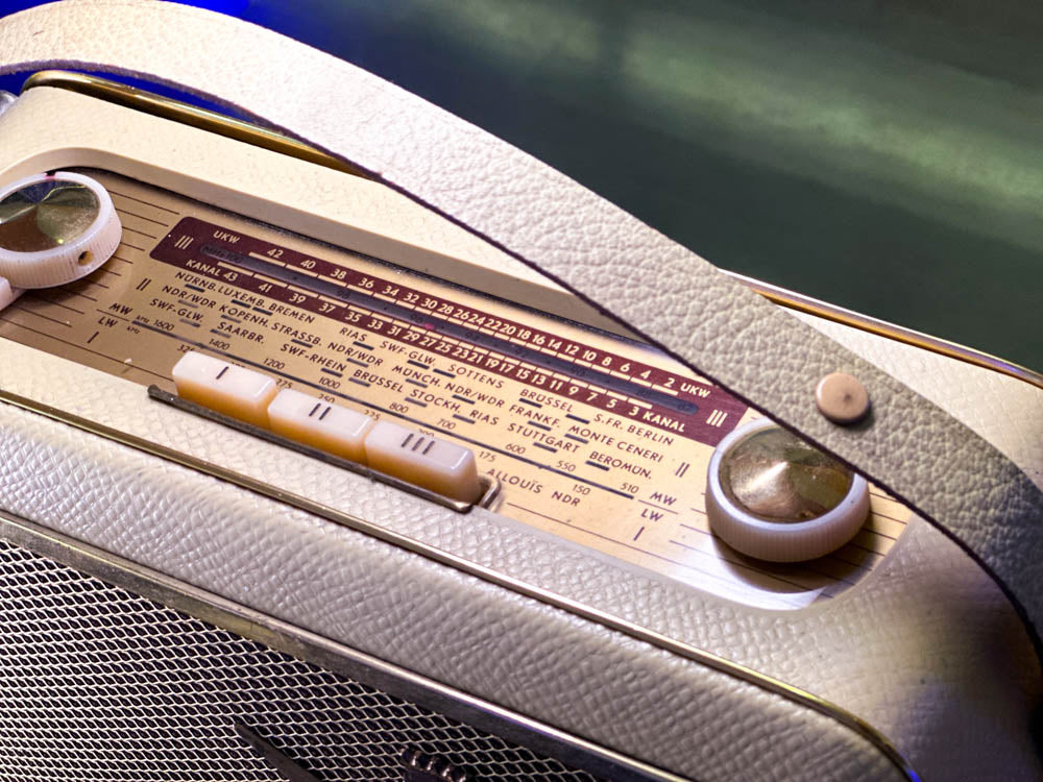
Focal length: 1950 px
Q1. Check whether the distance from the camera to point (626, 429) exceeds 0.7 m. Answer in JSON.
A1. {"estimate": false}

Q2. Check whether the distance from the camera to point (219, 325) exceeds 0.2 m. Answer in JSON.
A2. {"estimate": true}

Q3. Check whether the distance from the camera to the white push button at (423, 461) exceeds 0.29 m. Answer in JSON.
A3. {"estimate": true}

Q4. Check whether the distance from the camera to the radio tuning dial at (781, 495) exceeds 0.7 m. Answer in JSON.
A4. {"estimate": false}

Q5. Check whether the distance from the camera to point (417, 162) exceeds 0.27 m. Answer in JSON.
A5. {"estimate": true}

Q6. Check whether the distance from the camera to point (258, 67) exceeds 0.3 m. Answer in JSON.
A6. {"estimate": true}

